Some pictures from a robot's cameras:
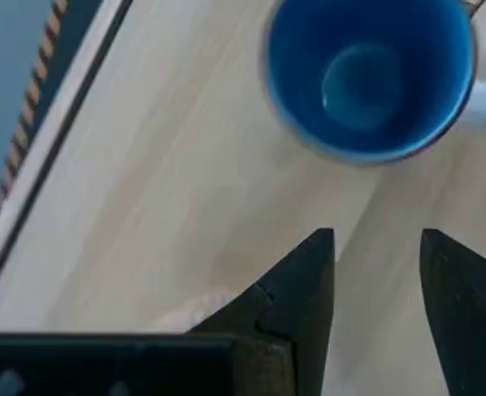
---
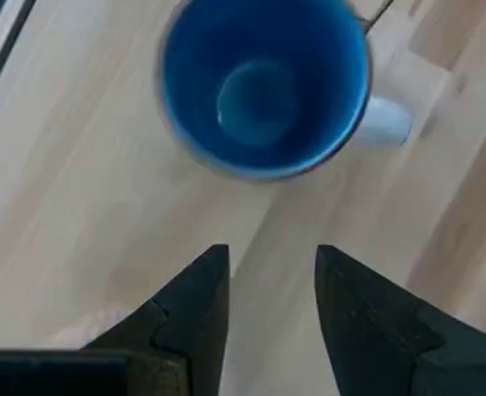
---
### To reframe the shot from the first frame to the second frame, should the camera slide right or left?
right

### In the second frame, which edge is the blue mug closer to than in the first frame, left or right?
left

